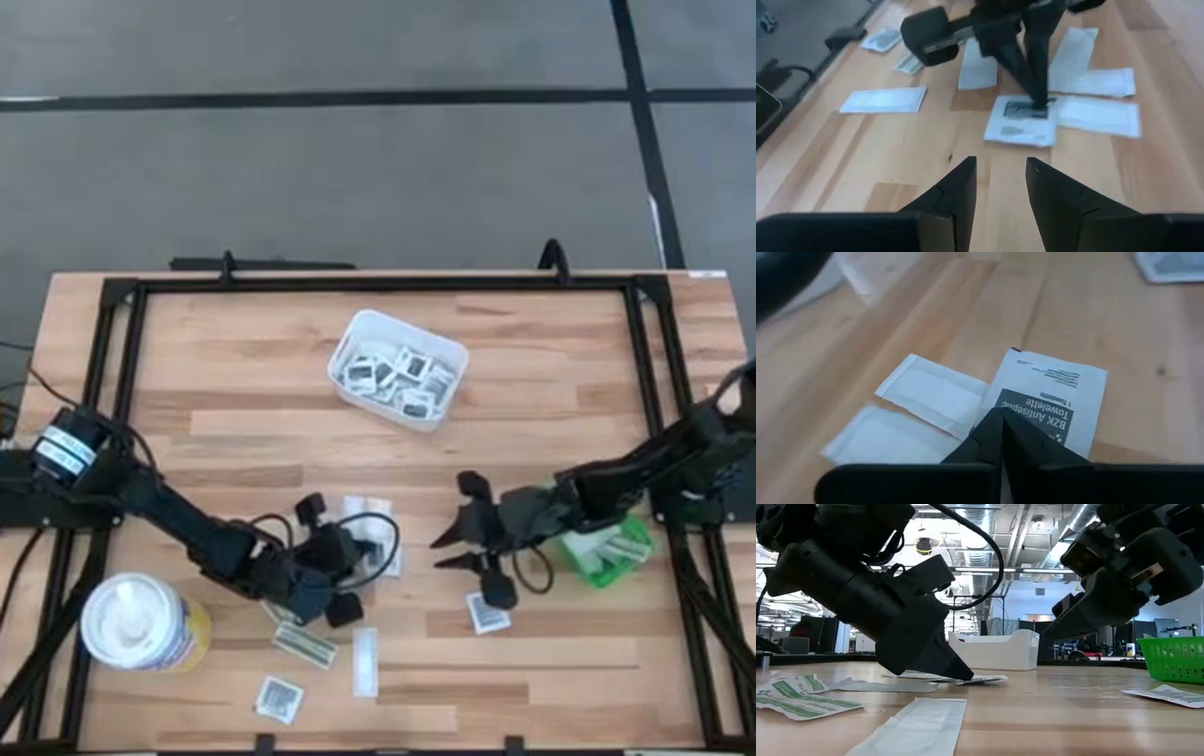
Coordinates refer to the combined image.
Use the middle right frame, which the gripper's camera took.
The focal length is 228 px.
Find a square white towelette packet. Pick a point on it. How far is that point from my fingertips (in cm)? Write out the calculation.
Where the fingertips would meet: at (1002, 419), depth ≈ 11.0 cm
Square white towelette packet: at (1047, 403), depth ≈ 11.2 cm
Ahead = object depth - fingertip depth = 11.2 - 11.0 = 0.2 cm
Right of the fingertips ≈ 2.2 cm
Down from the fingertips ≈ -0.8 cm
Total distance = √(ahead² + right² + down²) = √(0.2² + 2.2² + (-0.8)²) = 2.3 cm
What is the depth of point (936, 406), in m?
0.12
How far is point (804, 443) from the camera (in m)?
0.11
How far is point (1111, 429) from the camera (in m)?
0.10
